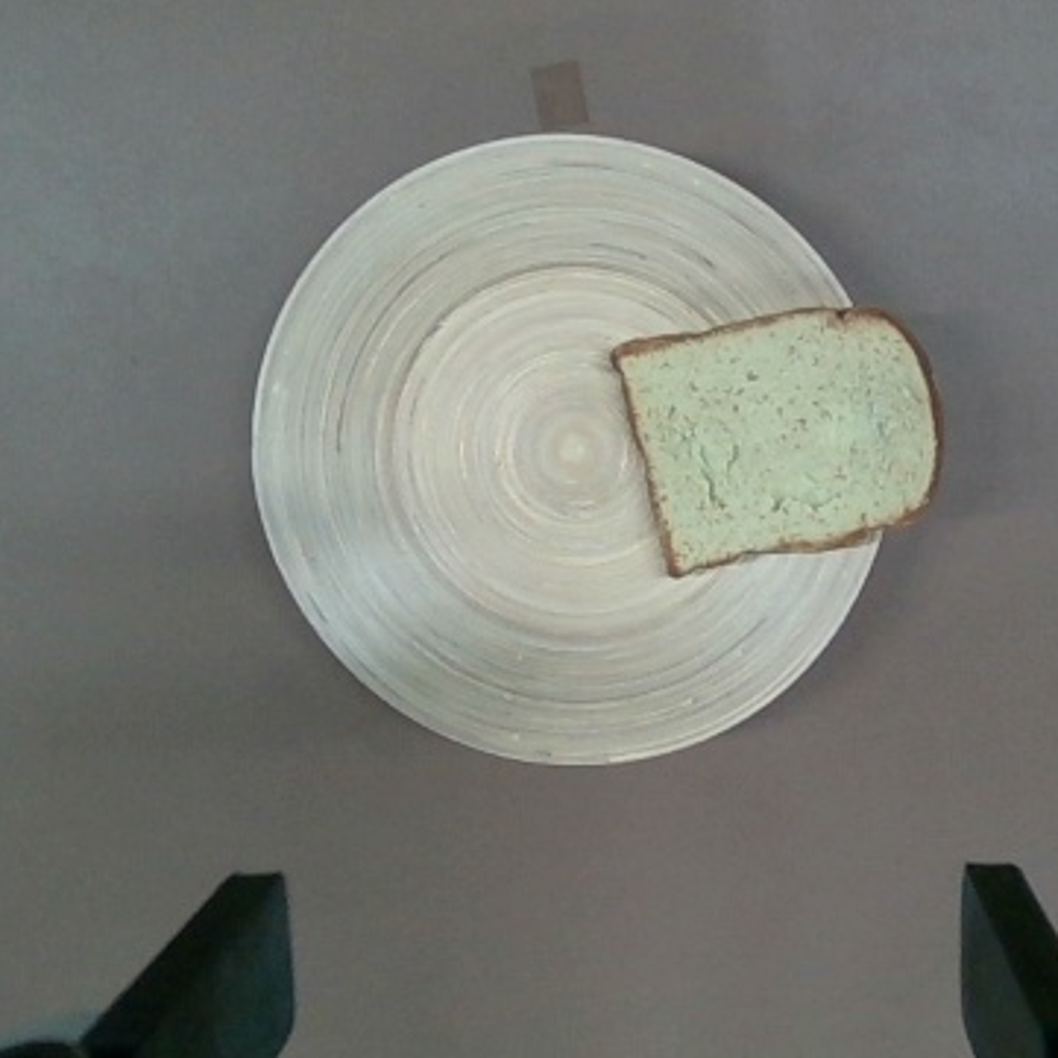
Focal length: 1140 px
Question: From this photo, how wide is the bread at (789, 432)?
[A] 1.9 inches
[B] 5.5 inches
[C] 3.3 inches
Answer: [B]

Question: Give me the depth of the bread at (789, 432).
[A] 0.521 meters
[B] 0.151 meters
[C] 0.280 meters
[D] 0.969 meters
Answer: [A]

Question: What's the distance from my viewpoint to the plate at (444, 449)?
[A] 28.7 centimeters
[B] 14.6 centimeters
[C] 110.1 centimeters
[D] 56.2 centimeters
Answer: [D]

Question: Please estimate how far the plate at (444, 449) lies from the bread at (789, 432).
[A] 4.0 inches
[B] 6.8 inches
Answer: [B]

